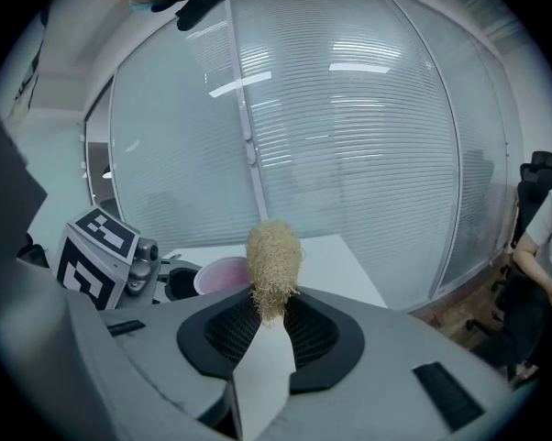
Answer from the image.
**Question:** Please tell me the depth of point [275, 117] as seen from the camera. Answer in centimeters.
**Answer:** roughly 43.7 centimeters

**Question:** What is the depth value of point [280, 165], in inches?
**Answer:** roughly 19.5 inches

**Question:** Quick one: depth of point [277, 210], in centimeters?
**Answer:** roughly 55.2 centimeters

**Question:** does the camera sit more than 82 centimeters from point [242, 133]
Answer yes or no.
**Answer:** no

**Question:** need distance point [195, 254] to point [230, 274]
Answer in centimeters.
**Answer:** roughly 50.0 centimeters

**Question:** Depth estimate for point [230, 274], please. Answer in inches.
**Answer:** roughly 5.7 inches

